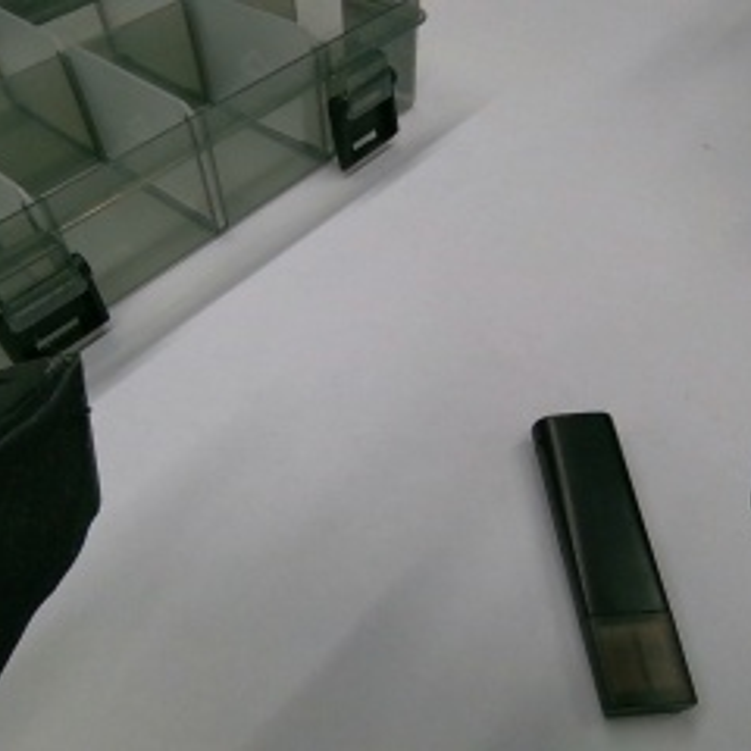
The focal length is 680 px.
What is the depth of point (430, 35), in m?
0.293
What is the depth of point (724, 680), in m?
0.126
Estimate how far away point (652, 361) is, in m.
0.175
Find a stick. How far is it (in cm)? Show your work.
Pixel: (614, 564)
Edges: (572, 576), (653, 552)
Size in pixels = √((653 − 572)² + (576 − 552)²) = 84 px
True size ≈ 1.7 cm
Depth = focal length × true size ÷ size in pixels = 680 × 1.7 ÷ 84 = 13.8 cm
